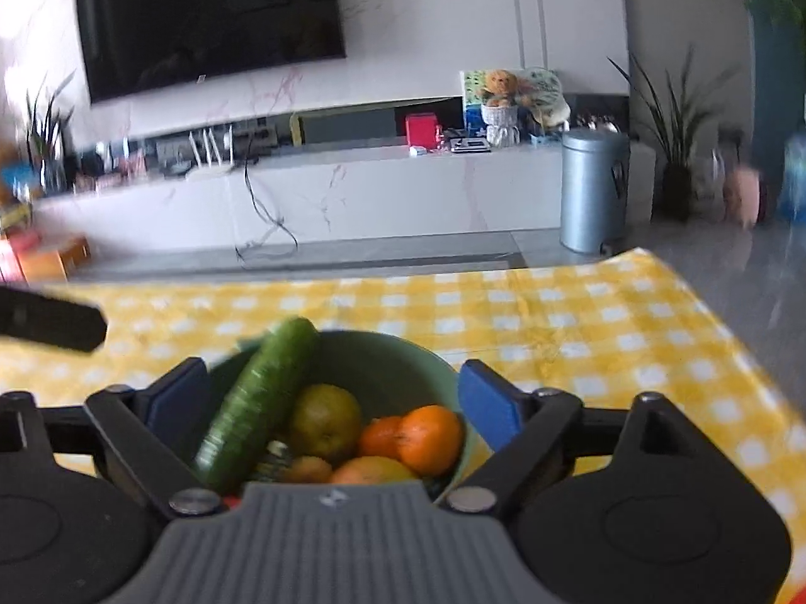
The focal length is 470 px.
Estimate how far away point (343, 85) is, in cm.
184.0
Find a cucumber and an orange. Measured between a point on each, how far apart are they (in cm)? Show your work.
Cucumber: at (257, 402), depth ≈ 27.8 cm
Orange: at (431, 438), depth ≈ 25.6 cm
Difference across the image ≈ 10.4 cm
Depth difference = 27.8 - 25.6 = 2.2 cm
Total distance = √(difference across the image² + depth difference²) = √(10.4² + 2.2²) = 10.6 cm
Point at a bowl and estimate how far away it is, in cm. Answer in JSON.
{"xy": [405, 355], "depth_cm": 32.7}
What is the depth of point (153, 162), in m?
2.11
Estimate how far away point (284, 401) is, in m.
0.29
